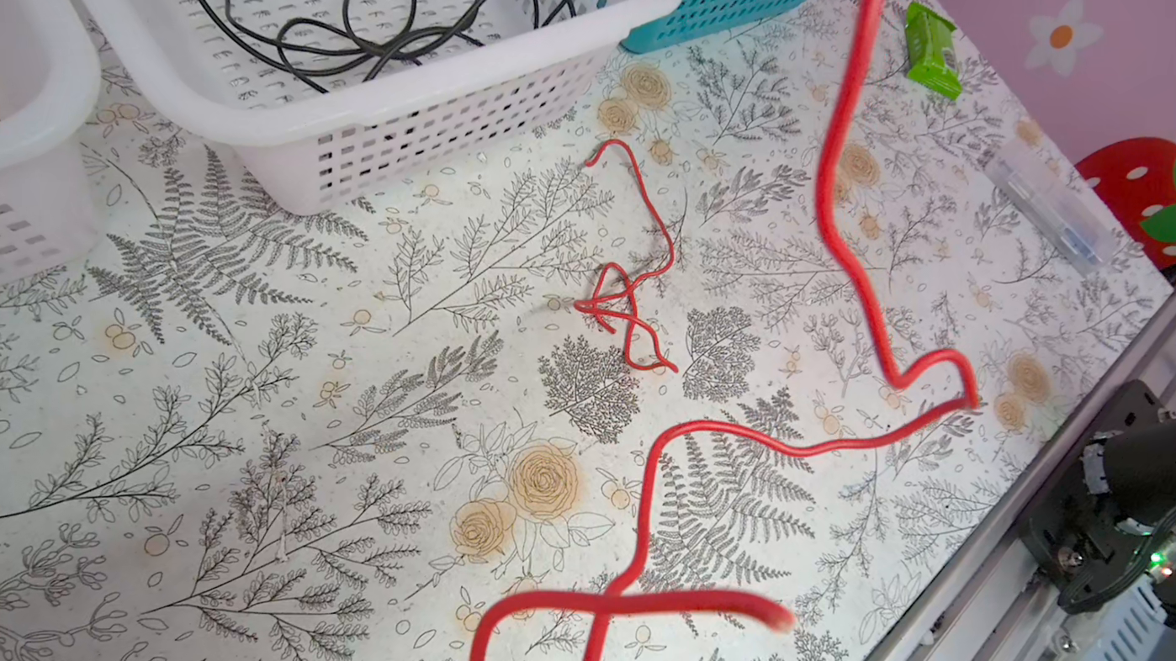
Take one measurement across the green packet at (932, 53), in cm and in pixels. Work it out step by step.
Actual span ~ 7.6 cm
Opposite edges: (930, 8), (935, 90)
Apparent span = sqrt((935 - 930)**2 + (90 - 8)**2) = 82 px
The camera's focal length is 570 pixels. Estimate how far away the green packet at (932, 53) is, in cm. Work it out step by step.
Distance from the camera = focal length * actual span / apparent span = 570 * 7.6 / 82 = 52.8 cm
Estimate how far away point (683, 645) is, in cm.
29.3
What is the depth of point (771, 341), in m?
0.366
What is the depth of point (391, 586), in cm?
26.5
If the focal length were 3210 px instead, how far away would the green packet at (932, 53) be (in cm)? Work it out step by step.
Distance from the camera = focal length * actual span / apparent span = 3210 * 7.6 / 82 = 297.5 cm
